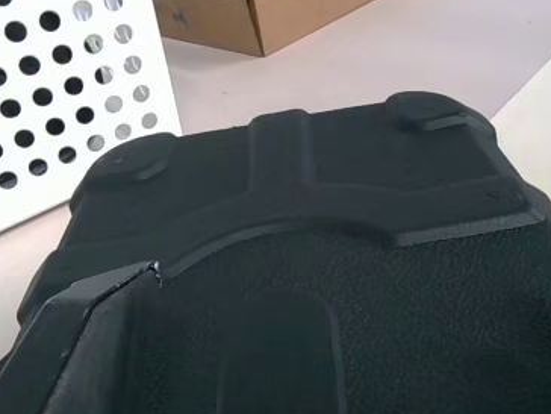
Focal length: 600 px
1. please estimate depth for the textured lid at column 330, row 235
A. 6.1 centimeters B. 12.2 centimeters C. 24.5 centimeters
B.
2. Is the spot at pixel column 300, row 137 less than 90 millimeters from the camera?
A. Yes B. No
B.
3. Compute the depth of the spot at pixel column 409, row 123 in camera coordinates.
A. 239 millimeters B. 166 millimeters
B.
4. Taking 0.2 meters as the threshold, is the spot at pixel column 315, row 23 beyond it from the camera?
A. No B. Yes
B.
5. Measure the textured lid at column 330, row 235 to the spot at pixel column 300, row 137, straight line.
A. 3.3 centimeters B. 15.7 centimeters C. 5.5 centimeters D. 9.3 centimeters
C.
